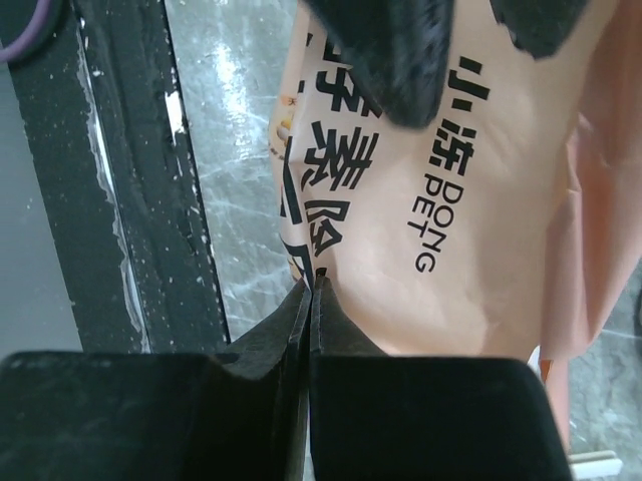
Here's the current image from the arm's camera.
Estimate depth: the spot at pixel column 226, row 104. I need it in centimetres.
28.9 centimetres
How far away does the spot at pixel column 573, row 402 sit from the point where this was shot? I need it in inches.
12.4 inches
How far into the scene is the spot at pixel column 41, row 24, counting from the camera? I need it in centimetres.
27.7 centimetres
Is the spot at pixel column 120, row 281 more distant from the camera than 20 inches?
nope
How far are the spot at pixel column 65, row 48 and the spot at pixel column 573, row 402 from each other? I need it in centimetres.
47.3 centimetres
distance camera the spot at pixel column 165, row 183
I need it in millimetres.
296 millimetres
